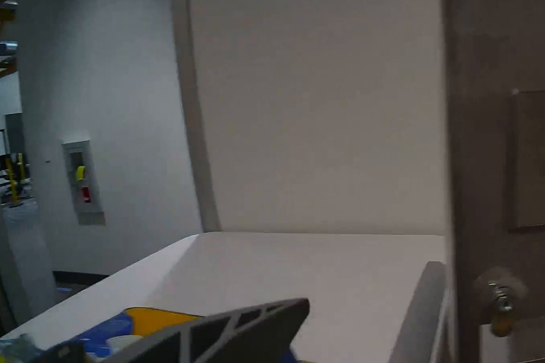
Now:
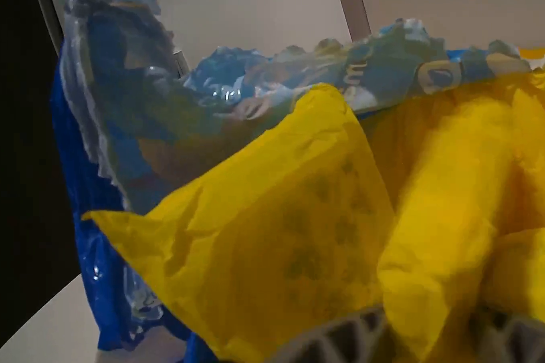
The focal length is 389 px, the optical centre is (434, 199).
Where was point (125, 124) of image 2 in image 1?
out of view
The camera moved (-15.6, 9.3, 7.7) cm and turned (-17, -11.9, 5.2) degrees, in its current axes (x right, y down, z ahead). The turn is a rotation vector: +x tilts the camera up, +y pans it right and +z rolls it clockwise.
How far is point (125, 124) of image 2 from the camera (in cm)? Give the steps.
Same point in image 1: out of view, so can't triangulate
Depth: about 9.2 cm
